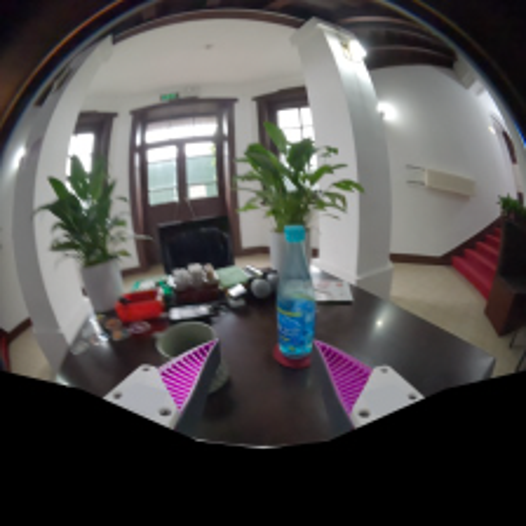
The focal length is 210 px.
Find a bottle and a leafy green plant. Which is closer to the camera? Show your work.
Bottle: pixel (297, 301), depth ≈ 28.2 cm
Leafy green plant: pixel (297, 205), depth ≈ 67.0 cm
Compare the depths: 28.2 < 67.0
Closer to the camera: bottle
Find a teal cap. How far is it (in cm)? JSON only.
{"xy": [292, 233], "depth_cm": 27.2}
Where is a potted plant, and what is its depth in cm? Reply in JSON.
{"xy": [90, 233], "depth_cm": 44.4}
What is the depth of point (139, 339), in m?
0.395
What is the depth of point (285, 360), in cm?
32.6
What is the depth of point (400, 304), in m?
1.629
